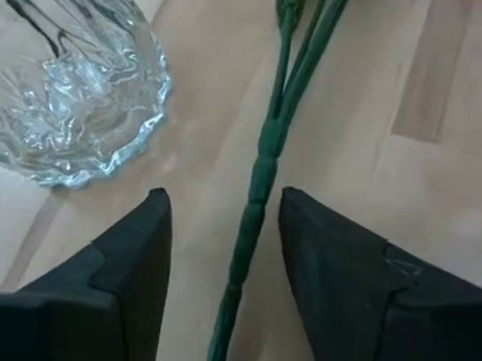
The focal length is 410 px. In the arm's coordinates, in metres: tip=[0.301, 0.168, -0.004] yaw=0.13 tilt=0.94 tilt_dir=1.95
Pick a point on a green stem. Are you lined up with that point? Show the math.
Green stem: pixel (268, 145)
Where the gripper would land, going straight down: (234, 217)
Offset right in the image ≈ 0.012 m
Offset up in the image ≈ 0.020 m
Image right, in the arm's axes = (cos(yaw), sin(yaw)) = (cos(0.13), sin(0.13)) = (0.992, 0.130)
Image up, in the arm's axes = (-sin(yaw), cos(yaw)) = (-0.130, 0.992)
Move = offset right × image right + offset up × image up = 0.012 × (0.992, 0.130) + 0.020 × (-0.130, 0.992) = (0.009, 0.021) m
Target = tip + move = (0.301, 0.168) + (0.009, 0.021) = (0.310, 0.189) m
Length of the move = √(0.009² + 0.021²) = 0.023 m
Lined up (within 0.02 m)? 0.023 ≥ 0.02, so no
